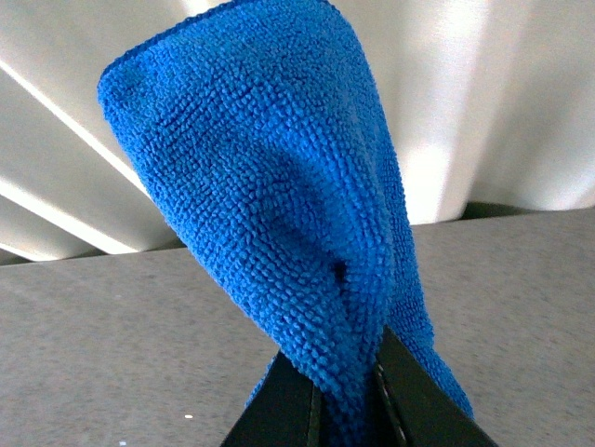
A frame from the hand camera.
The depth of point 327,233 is 8.1 cm.
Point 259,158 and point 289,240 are 2.0 cm apart.
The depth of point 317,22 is 10.2 cm.
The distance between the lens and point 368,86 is 11.0 cm.
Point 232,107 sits 8.7 cm from the camera.
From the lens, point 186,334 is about 46.9 cm away.
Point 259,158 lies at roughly 8.4 cm from the camera.
